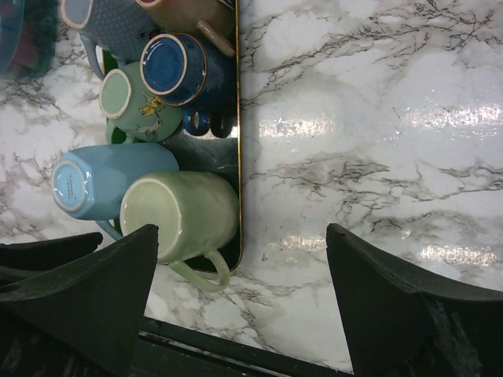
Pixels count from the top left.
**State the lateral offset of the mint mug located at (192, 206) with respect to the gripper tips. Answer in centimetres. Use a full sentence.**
Measured left/right from the fingertips, the mint mug located at (192, 206) sits 4.5 centimeters to the left.

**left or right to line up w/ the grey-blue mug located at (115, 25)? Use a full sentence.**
The side of the gripper that the grey-blue mug located at (115, 25) is on is the left.

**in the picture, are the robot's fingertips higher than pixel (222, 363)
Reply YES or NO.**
YES.

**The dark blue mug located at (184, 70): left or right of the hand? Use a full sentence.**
With respect to the fingers, the dark blue mug located at (184, 70) is located on the left.

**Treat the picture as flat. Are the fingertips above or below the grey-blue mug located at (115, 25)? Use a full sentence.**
In the picture, the fingertips are below the grey-blue mug located at (115, 25).

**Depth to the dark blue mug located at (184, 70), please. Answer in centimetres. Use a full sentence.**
Judging by eye, the dark blue mug located at (184, 70) is 25.1 centimeters from the camera.

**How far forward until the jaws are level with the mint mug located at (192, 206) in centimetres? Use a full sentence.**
The mint mug located at (192, 206) lies ahead of the gripper tips, along the gripper axis, by 7.9 centimeters.

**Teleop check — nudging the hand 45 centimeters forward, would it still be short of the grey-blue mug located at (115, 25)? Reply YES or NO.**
NO.

